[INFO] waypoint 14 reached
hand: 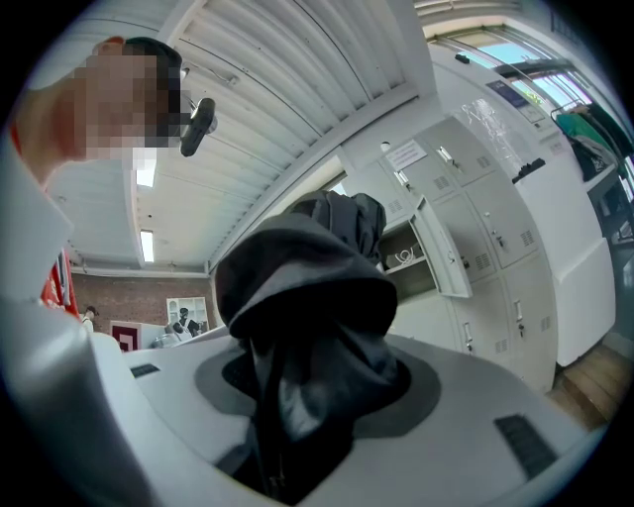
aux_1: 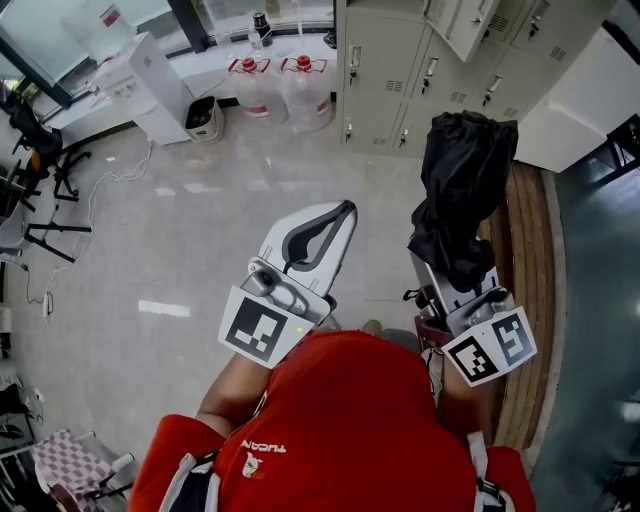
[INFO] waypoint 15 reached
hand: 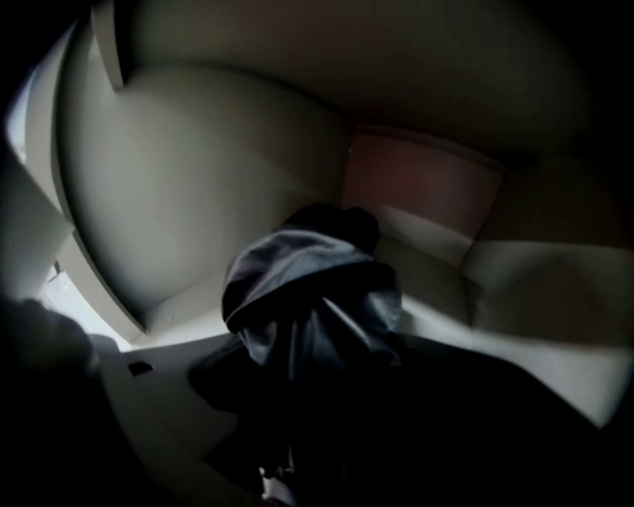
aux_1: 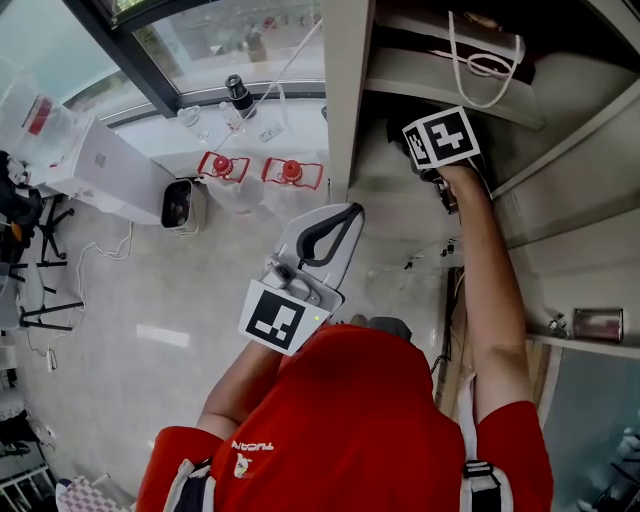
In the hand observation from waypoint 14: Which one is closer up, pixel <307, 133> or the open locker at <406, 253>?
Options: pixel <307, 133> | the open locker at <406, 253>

the open locker at <406, 253>

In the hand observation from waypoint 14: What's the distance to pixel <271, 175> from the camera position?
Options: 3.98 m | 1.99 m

1.99 m

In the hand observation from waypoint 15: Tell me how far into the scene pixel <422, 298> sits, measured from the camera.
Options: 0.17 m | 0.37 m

0.17 m

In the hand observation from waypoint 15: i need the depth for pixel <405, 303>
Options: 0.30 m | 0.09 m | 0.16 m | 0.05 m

0.16 m

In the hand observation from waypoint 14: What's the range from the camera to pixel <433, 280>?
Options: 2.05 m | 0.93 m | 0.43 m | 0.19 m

0.93 m

